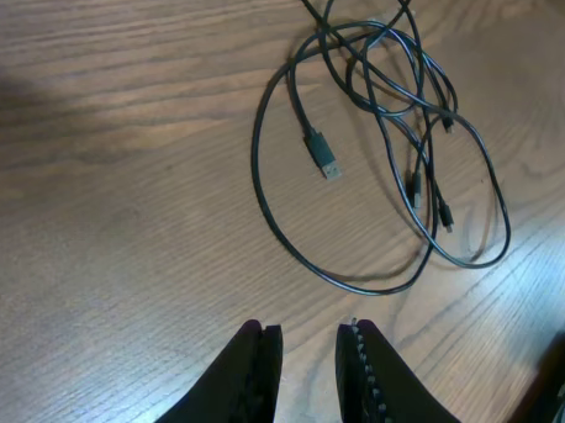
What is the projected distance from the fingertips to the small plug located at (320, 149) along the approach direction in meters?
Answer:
0.253 meters
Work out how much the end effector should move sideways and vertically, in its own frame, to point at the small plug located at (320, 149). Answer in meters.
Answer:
right: 0.008 meters, down: 0.038 meters
